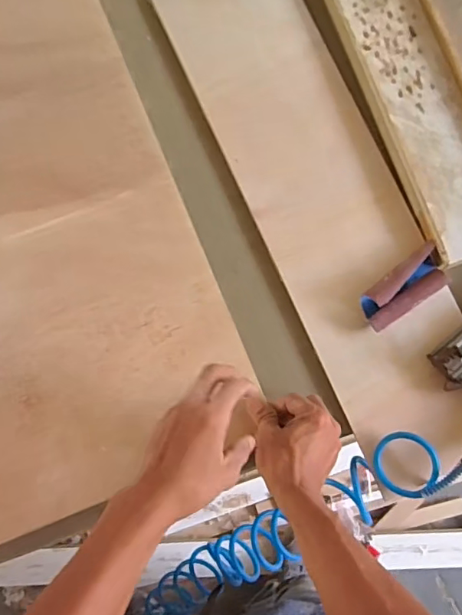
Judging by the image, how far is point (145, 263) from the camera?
63.8 cm

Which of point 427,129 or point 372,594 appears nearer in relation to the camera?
point 372,594

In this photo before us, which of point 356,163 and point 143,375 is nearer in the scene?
point 143,375

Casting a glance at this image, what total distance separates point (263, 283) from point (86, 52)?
0.359 metres

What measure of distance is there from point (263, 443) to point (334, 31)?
0.511 metres

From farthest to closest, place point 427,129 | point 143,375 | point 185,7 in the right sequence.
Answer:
point 185,7 → point 427,129 → point 143,375

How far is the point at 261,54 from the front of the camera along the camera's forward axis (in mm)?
713

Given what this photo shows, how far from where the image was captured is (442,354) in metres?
0.573

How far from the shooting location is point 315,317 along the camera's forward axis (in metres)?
0.622

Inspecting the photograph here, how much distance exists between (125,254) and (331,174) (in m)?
0.261

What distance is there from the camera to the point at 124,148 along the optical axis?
2.244 ft

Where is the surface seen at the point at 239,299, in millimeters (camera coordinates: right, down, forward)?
(13, -4, 644)

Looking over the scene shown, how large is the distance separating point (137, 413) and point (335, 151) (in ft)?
1.275

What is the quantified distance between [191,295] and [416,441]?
11.72 inches

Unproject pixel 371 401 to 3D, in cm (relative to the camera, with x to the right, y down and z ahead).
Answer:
(15.9, 10.9, 58.3)

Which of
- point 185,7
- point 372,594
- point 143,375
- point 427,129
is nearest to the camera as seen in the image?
point 372,594

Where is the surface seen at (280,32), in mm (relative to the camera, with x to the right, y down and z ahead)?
(65, -326, 718)

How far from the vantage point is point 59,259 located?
64.9 centimetres

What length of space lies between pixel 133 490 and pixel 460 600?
1.116 metres

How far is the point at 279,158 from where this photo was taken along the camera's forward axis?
0.682 metres

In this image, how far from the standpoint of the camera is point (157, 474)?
42.3cm

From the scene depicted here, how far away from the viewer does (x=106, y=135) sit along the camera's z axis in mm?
691
